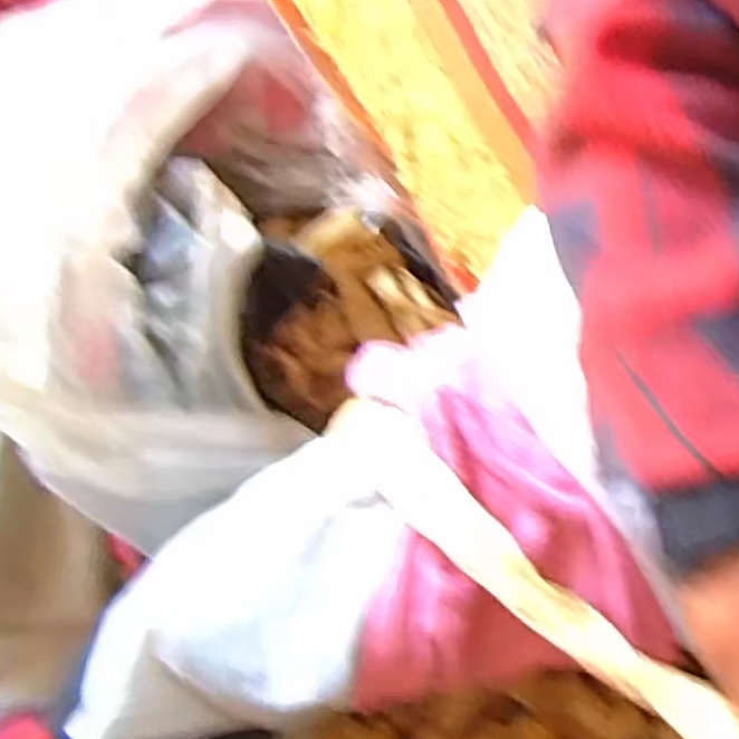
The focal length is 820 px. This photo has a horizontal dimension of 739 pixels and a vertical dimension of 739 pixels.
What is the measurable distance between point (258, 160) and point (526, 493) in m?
0.478

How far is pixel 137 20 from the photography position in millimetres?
582

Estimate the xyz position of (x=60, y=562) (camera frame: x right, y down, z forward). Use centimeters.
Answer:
(-24.1, 15.2, 72.6)

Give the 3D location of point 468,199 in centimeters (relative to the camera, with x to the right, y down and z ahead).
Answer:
(5.9, -9.9, 46.4)

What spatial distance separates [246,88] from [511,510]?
1.687 ft

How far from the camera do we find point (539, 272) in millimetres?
385

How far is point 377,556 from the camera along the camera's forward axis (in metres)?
0.385

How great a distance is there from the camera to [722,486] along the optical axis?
192 millimetres

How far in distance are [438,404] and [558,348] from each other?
6.3cm

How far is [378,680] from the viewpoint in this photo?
393mm

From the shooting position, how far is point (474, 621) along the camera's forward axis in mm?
370

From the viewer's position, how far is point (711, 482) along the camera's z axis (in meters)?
0.192

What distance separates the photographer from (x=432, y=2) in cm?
45.1

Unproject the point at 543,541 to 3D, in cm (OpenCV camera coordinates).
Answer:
(7.9, 7.6, 36.7)

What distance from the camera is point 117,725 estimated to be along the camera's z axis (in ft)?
1.419
